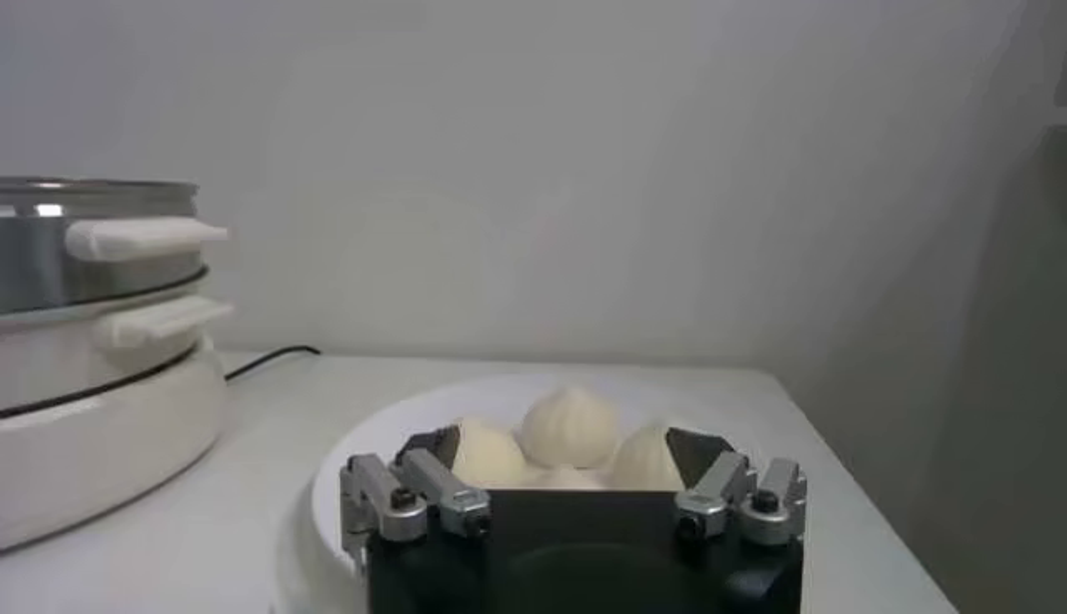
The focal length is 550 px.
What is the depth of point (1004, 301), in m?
0.607
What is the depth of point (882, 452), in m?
0.664
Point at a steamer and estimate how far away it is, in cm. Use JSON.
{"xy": [100, 334], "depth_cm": 34.6}
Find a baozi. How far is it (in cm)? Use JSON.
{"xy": [572, 424], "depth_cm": 41.8}
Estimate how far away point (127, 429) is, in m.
0.370
